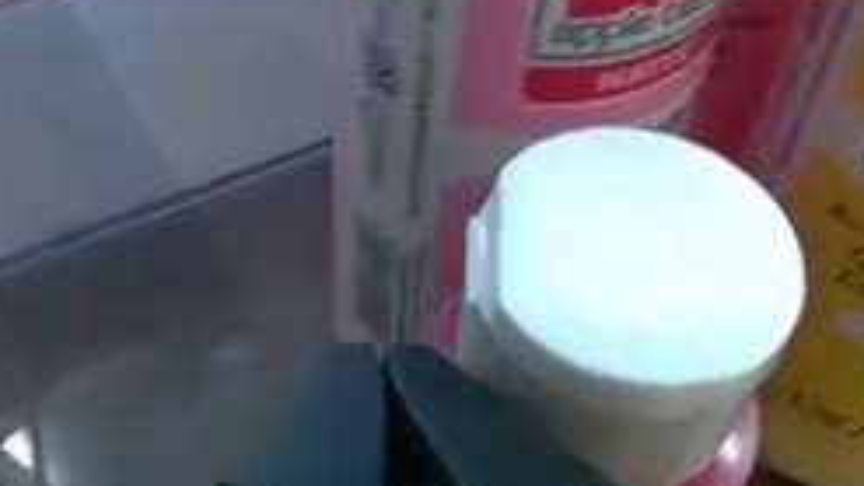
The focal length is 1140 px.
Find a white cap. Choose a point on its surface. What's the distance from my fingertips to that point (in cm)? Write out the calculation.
Where the fingertips would meet: at (398, 380), depth ≈ 10.9 cm
White cap: at (634, 253), depth ≈ 9.5 cm
Ahead = object depth - fingertip depth = 9.5 - 10.9 = -1.4 cm
Right of the fingertips ≈ 1.8 cm
Down from the fingertips ≈ -1.3 cm
Total distance = √(ahead² + right² + down²) = √((-1.4)² + 1.8² + (-1.3)²) = 2.6 cm
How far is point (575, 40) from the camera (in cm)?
11.8
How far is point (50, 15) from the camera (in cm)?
26.4
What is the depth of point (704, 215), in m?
0.097
